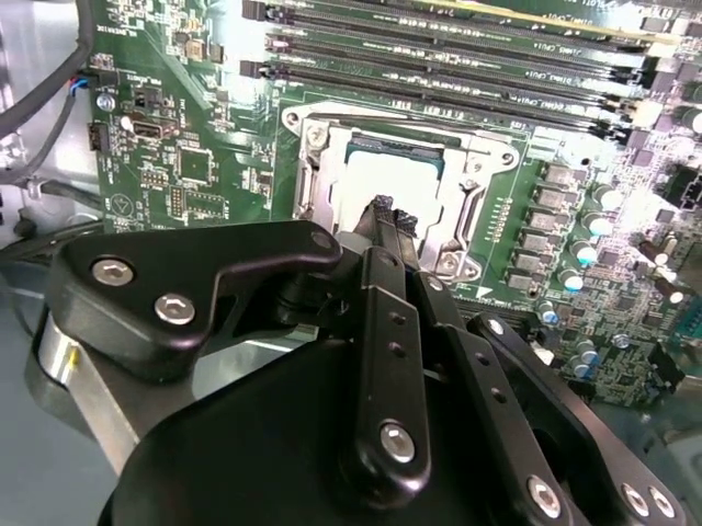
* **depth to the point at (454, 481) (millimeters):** 69
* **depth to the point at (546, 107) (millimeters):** 173
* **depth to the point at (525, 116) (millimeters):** 175
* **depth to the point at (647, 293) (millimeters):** 204
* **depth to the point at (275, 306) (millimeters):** 107
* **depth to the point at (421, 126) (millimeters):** 182
